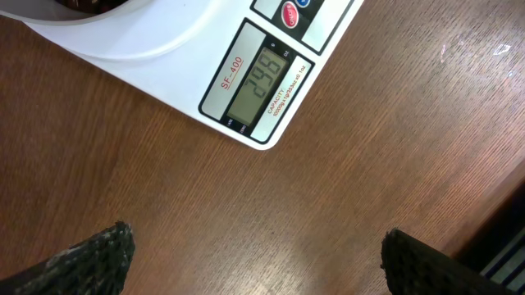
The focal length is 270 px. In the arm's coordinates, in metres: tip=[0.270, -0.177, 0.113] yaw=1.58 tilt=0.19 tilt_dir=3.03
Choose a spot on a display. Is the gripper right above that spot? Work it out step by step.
Display: pixel (271, 64)
Where the gripper would land: (258, 149)
Gap right in the image ≈ 0.008 m
Gap up in the image ≈ 0.066 m
Image right, in the arm's axes = (cos(yaw), sin(yaw)) = (cos(1.58), sin(1.58)) = (-0.009, 1.000)
Image up, in the arm's axes = (-sin(yaw), cos(yaw)) = (-1.000, -0.009)
Move = gap right × image right + gap up × image up = 0.008 × (-0.009, 1.000) + 0.066 × (-1.000, -0.009) = (-0.066, 0.007) m
New position = tip + move = (0.270, -0.177) + (-0.066, 0.007) = (0.204, -0.170) m
Distance to move = √((-0.066)² + 0.007²) = 0.066 m
Lined up (within 0.02 m)? 0.066 ≥ 0.02, so no
